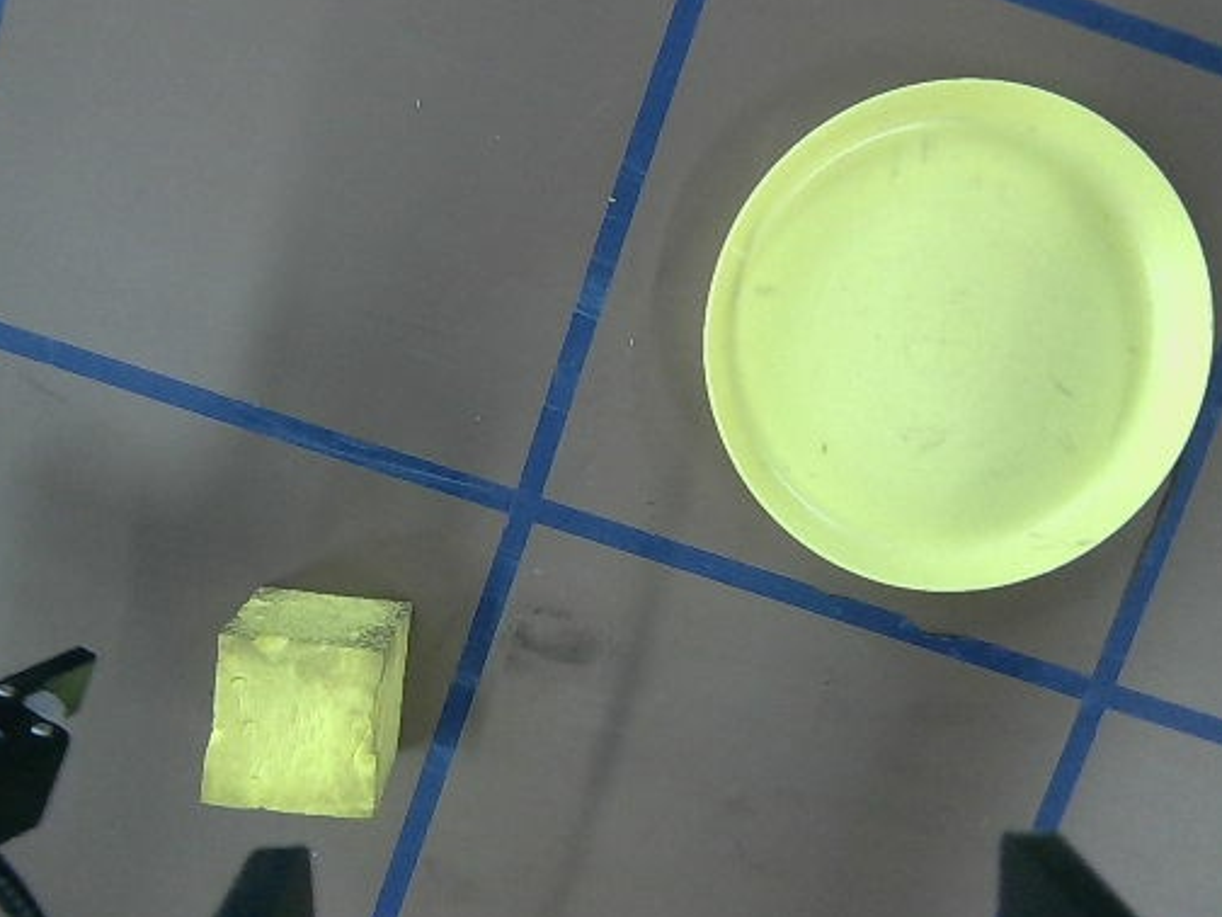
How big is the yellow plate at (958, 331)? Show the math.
True size ≈ 18.4 cm
Edges: (958, 81), (958, 588)
Size in the image = 588 - 81 = 507 px
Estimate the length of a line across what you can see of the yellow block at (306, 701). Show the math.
True size ≈ 7.8 cm
Edges: (294, 811), (319, 594)
Size in the image = √((319 - 294)² + (811 - 594)²) = 218 px
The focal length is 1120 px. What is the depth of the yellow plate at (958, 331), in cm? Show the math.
Distance from the camera = focal length · true size / size in the image = 1120 · 18.4 / 507 = 40.6 cm
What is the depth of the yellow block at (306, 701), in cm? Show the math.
Distance from the camera = focal length · true size / size in the image = 1120 · 7.8 / 218 = 40.1 cm
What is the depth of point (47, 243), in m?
0.414
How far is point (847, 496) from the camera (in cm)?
42.1
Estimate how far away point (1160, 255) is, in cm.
40.7
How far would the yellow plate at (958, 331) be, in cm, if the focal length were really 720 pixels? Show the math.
Distance from the camera = focal length · true size / size in the image = 720 · 18.4 / 507 = 26.1 cm
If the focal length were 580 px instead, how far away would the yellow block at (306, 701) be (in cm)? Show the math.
Distance from the camera = focal length · true size / size in the image = 580 · 7.8 / 218 = 20.8 cm
